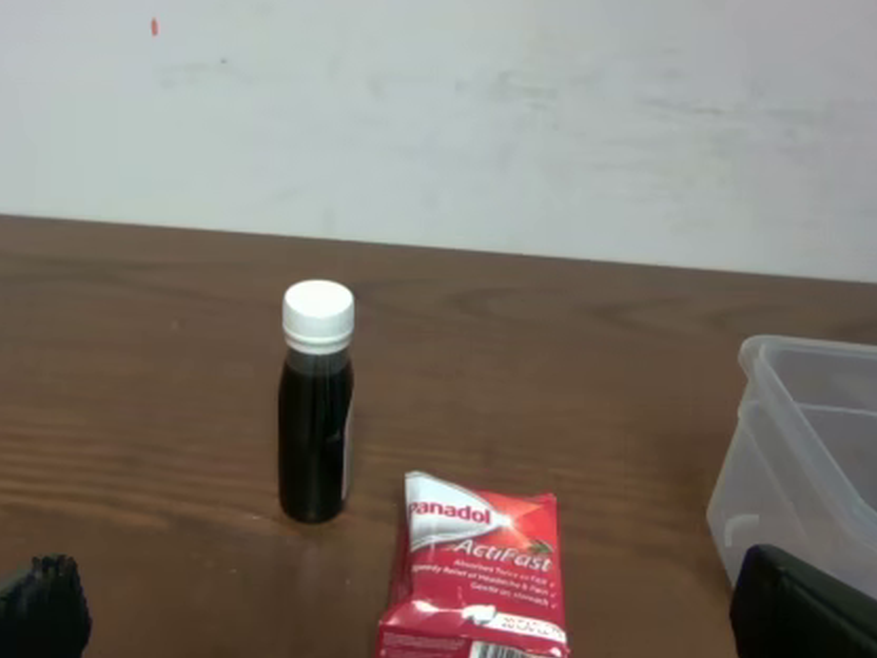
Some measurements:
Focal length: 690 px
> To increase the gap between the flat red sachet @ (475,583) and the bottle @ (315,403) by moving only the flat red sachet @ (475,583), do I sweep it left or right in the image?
Right
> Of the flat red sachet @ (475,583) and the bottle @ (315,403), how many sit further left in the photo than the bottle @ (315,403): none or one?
None
